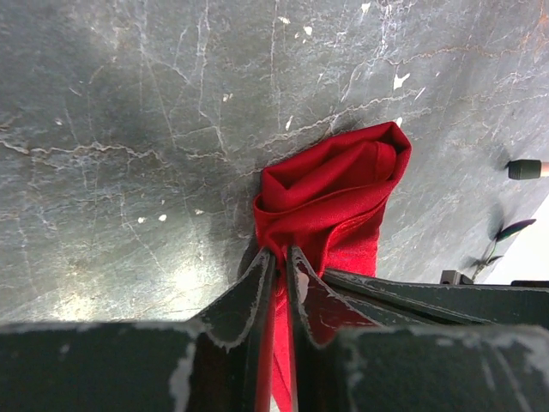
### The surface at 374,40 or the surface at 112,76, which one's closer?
the surface at 112,76

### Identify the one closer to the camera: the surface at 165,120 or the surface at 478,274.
the surface at 165,120

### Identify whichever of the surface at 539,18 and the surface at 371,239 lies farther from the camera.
the surface at 539,18

